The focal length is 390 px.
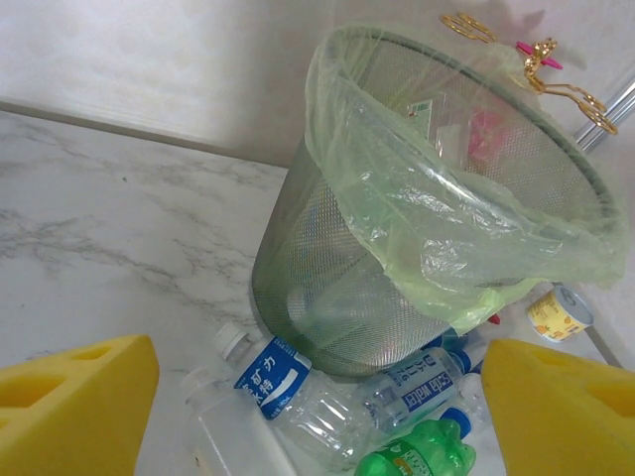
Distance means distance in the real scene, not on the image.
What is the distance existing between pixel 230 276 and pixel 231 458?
0.686 feet

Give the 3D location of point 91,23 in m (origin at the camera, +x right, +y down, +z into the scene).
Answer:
(-0.265, -0.252, 0.454)

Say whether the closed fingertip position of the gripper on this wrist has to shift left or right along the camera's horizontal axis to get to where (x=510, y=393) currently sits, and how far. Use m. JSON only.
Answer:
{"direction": "right", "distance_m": 0.041}

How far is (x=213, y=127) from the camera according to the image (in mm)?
593

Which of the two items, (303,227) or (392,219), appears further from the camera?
(303,227)

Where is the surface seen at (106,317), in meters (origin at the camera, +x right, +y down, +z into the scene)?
(-0.201, 0.078, 0.369)

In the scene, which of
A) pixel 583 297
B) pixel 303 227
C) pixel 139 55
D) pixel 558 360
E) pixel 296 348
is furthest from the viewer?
pixel 583 297

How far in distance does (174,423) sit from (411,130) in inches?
12.04

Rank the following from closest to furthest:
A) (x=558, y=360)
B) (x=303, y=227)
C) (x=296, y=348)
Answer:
1. (x=558, y=360)
2. (x=303, y=227)
3. (x=296, y=348)

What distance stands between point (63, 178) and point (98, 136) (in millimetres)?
97

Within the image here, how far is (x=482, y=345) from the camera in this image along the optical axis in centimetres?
55.5

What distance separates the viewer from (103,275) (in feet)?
1.30

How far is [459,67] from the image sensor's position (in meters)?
0.40

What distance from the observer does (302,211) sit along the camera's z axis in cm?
32.7

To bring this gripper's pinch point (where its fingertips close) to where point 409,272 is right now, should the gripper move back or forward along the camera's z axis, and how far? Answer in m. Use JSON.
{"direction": "forward", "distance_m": 0.148}

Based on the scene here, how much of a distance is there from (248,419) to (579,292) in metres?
0.74

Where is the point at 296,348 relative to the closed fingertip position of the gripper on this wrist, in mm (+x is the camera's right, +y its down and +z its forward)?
(-21, 84, 297)

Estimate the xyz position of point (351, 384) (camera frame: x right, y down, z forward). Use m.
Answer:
(0.037, 0.154, 0.404)

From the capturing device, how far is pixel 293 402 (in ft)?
1.10

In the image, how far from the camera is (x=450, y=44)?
0.40m

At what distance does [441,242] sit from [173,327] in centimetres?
28.9

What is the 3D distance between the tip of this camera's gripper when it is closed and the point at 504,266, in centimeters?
16.1

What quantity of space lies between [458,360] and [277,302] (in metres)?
0.23

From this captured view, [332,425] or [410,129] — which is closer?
[410,129]

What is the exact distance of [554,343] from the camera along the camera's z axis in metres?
0.62

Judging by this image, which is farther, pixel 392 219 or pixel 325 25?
pixel 325 25

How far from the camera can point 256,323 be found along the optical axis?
1.416ft
